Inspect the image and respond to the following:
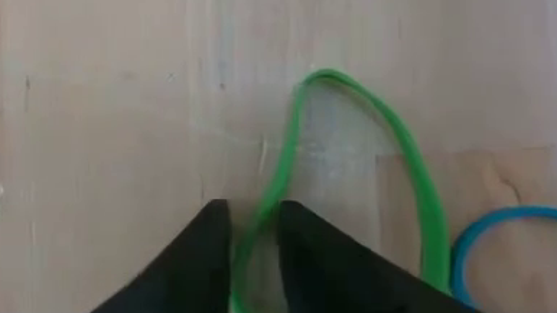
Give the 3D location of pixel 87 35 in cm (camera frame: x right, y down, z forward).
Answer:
(-3.8, -2.4, 8.8)

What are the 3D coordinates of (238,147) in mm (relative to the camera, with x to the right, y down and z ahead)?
(-8, -2, 94)

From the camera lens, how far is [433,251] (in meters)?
0.10

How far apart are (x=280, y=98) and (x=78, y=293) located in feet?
0.18

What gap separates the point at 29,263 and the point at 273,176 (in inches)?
2.05

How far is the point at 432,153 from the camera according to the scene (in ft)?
0.33

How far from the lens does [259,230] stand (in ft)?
0.31

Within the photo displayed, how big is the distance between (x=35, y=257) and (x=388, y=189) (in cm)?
7.3

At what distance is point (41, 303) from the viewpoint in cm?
8.9

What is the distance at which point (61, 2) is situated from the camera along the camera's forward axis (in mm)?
87

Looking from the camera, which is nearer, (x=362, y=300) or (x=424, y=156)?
(x=362, y=300)

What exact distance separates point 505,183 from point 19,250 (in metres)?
0.10

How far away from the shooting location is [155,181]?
0.09m

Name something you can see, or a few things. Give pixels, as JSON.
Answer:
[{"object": "green rubber band", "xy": [432, 231]}]

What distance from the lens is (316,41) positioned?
95mm

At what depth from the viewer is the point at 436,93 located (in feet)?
0.32
